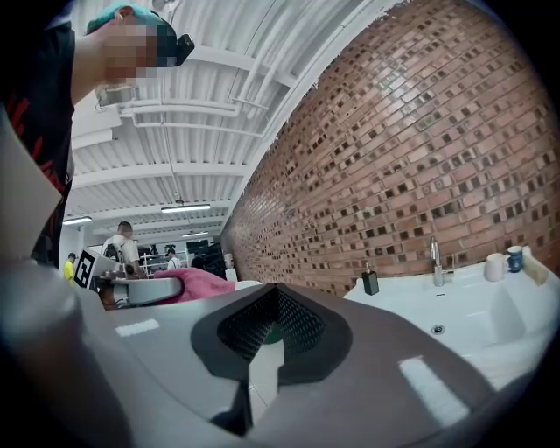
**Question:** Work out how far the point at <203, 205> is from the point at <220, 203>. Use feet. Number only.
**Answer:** 2.7

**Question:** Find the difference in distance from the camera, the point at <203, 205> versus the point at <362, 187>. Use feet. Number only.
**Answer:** 7.3

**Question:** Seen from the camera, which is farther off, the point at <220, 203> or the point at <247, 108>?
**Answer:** point at <220, 203>

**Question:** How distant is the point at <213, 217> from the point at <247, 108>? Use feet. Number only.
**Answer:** 13.1

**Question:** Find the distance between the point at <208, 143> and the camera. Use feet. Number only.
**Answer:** 5.7

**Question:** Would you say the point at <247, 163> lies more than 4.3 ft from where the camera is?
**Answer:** yes

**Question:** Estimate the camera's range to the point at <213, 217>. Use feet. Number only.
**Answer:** 14.6

